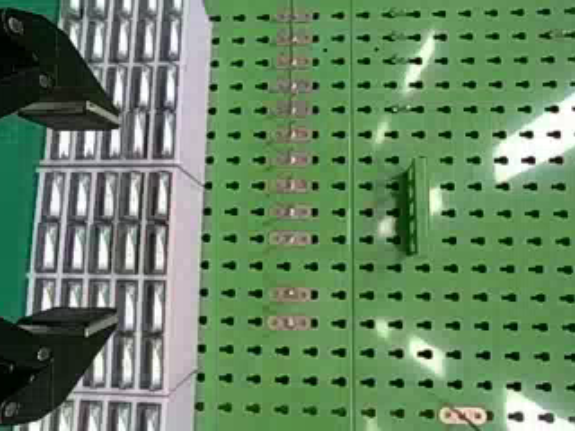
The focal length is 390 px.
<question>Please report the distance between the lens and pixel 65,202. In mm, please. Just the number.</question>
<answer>579</answer>
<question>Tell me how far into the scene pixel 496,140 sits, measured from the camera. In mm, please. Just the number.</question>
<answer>719</answer>
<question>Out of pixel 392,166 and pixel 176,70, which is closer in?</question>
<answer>pixel 176,70</answer>
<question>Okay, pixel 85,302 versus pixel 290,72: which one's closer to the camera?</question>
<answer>pixel 85,302</answer>
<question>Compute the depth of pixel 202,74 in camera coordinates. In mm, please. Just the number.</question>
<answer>719</answer>
